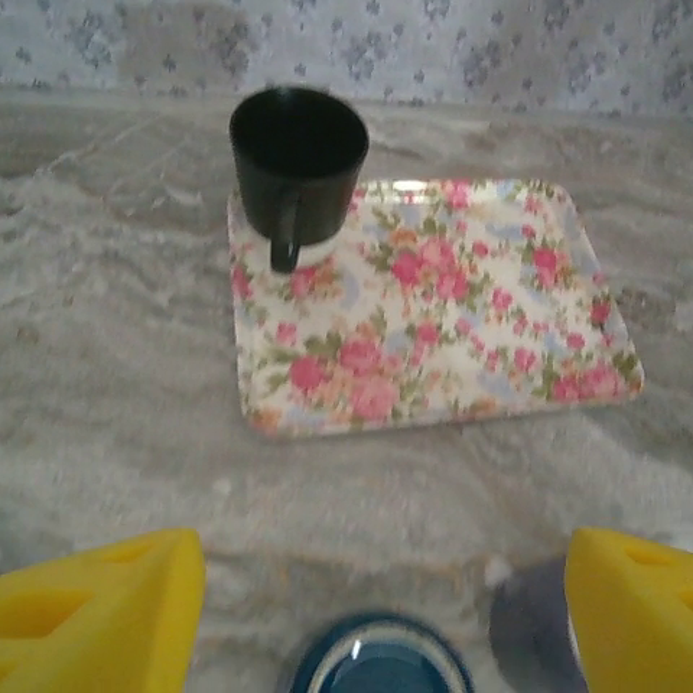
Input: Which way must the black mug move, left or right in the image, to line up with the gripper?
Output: right
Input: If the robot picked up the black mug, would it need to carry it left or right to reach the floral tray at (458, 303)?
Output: right
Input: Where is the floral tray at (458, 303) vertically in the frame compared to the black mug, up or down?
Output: down
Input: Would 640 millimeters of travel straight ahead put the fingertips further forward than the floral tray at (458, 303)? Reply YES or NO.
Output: YES
